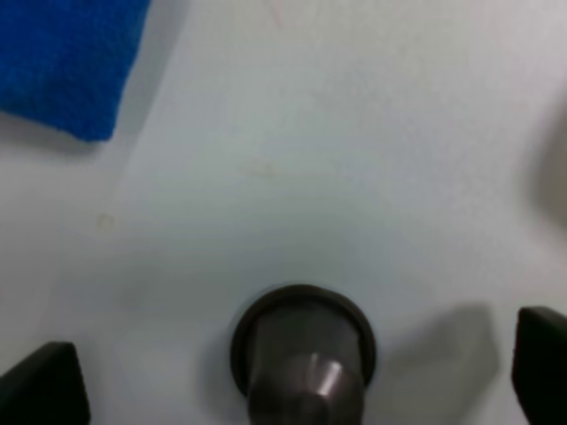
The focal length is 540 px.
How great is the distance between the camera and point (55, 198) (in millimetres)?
131

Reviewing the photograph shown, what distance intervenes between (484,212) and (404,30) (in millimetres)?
45

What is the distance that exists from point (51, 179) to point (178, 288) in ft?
0.13

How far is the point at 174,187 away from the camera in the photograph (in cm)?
12.9

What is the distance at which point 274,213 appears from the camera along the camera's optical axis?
5.05 inches

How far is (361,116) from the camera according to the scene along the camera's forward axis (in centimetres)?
12.5

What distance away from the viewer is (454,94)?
123 mm

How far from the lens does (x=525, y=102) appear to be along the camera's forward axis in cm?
12.3

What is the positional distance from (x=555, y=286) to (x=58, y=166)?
121 millimetres

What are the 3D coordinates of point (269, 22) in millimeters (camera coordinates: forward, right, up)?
(124, -3, 43)

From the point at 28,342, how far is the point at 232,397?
0.05 metres

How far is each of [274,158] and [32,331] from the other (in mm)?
74

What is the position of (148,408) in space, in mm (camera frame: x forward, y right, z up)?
(134, -33, -49)

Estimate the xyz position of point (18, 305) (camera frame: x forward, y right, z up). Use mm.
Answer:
(134, -65, -24)

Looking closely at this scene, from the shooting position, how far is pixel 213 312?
13.1 centimetres

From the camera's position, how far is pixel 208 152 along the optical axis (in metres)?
0.13

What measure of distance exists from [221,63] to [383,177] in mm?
46

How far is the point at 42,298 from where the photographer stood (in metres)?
0.13
